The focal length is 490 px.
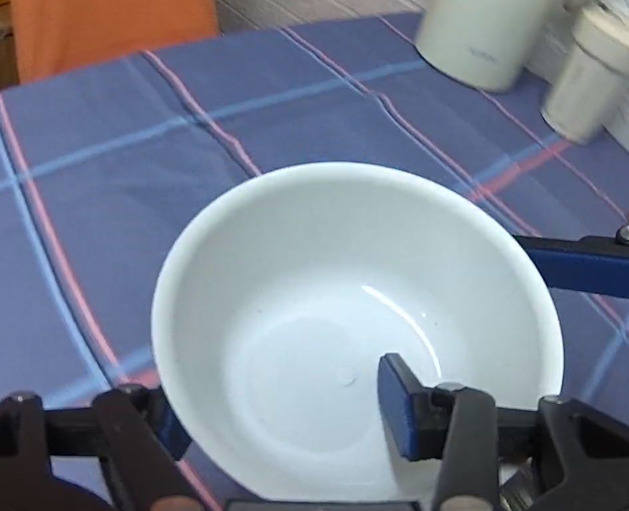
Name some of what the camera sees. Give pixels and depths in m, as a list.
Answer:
- desk (97, 176): 0.308 m

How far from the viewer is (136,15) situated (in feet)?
2.51

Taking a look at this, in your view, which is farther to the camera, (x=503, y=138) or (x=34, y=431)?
(x=503, y=138)

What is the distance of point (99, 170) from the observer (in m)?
0.31

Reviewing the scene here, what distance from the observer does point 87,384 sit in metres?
0.22

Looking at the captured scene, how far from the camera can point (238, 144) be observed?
360mm

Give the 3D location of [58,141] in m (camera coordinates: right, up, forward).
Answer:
(-0.188, 0.083, 0.321)

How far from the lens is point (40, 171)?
0.982 feet

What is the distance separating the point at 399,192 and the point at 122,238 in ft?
0.63

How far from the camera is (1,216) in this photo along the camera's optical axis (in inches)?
10.57

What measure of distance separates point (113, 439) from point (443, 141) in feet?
1.32

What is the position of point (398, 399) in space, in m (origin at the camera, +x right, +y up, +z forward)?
(0.022, -0.038, 0.126)

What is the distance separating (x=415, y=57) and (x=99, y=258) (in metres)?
0.42

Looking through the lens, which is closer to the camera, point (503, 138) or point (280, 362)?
point (280, 362)

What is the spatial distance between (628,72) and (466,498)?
0.52 m

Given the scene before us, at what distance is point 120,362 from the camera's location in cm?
23.4

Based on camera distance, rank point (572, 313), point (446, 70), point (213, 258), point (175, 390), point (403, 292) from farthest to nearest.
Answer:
point (446, 70), point (572, 313), point (403, 292), point (213, 258), point (175, 390)

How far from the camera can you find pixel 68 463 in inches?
7.44
